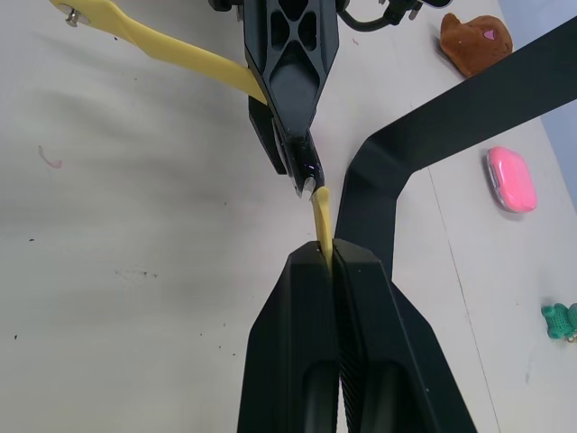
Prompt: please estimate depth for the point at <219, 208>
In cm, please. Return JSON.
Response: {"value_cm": 18.5}

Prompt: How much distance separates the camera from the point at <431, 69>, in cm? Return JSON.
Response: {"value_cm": 39.6}

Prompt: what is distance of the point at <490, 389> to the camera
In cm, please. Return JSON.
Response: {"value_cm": 27.8}

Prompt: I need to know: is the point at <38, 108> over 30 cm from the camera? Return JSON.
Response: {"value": false}

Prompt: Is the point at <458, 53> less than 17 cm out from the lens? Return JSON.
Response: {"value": false}

